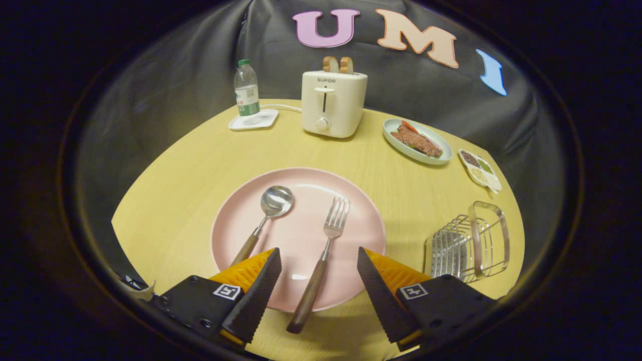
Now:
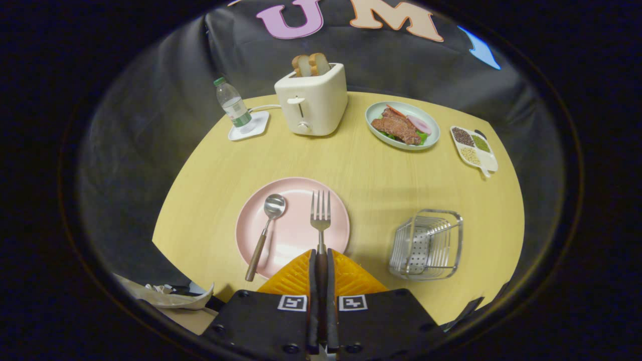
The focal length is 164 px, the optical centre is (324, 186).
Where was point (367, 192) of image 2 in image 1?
[390, 198]
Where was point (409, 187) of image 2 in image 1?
[430, 198]
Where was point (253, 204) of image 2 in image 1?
[246, 193]
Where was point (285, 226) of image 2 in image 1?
[286, 229]
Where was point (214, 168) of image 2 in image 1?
[204, 153]
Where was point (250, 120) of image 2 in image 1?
[257, 113]
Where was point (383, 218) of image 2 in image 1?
[410, 227]
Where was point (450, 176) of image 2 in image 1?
[463, 191]
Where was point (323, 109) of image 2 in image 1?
[348, 108]
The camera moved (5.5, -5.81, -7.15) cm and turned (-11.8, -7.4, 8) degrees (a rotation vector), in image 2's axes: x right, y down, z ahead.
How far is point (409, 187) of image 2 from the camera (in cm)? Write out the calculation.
In image 1: (430, 198)
Lens distortion: too large to triangulate
Depth: about 29.8 cm
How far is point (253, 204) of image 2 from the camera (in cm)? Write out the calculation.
In image 1: (246, 193)
Lens distortion: too large to triangulate
Depth: about 29.4 cm
